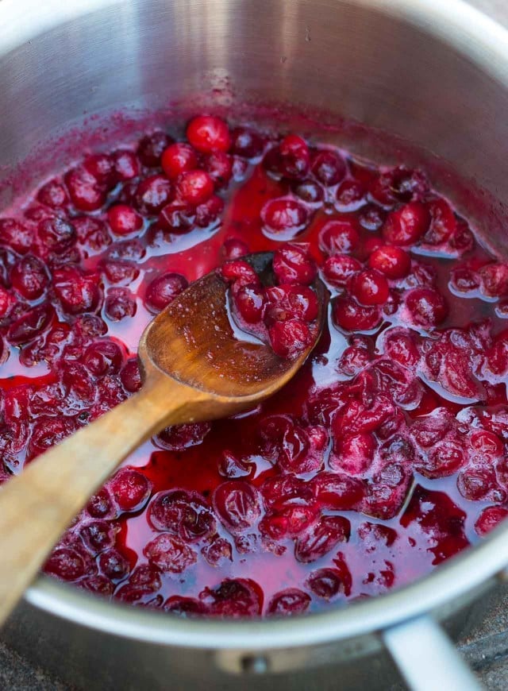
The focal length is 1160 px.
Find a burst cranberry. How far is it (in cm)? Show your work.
Location: (236, 505)
Edges: (229, 481), (244, 530)
Apparent size = √((244 - 229)² + (530 - 481)²) = 51 px
Physical size ≈ 1.6 cm
Distance from the camera = focal length × physical size / apparent size = 1160 × 1.6 / 51 = 36.4 cm
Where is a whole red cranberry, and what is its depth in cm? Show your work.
Location: (406, 224)
Edges: (386, 240), (427, 209)
Apparent size = √((427 - 386)² + (240 - 209)²) = 51 px
Physical size ≈ 1.9 cm
Distance from the camera = focal length × physical size / apparent size = 1160 × 1.9 / 51 = 43.2 cm
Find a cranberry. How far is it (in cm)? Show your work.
Location: (233, 598)
Edges: (201, 600), (262, 596)
Apparent size = √((262 - 201)² + (600 - 596)²) = 61 px
Physical size ≈ 1.8 cm
Distance from the camera = focal length × physical size / apparent size = 1160 × 1.8 / 61 = 34.2 cm
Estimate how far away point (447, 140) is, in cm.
41.7
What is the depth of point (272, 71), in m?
0.43
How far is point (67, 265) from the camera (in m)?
0.42
